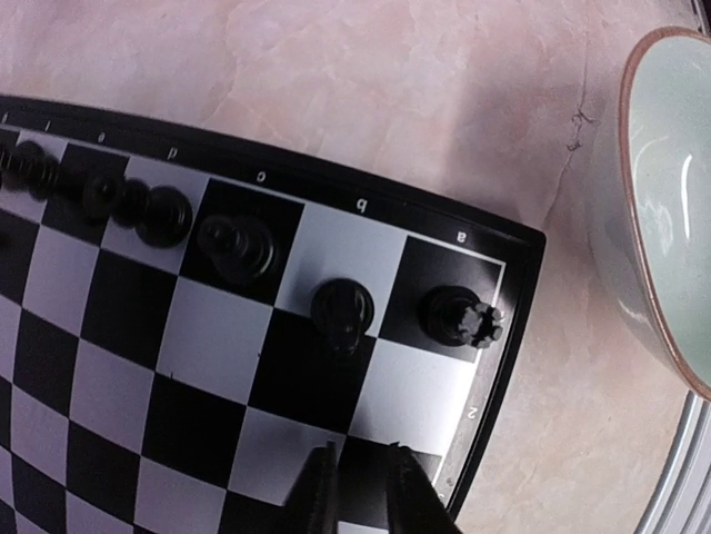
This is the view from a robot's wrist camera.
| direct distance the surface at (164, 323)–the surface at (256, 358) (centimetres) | 3.1 |
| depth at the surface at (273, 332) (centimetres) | 11.2 |
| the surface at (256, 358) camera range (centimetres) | 11.1 |
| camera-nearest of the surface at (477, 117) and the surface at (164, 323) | surface at (164, 323) |
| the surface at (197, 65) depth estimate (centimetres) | 13.3 |
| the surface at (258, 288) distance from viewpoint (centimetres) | 11.3 |
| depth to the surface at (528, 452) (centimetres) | 13.0 |
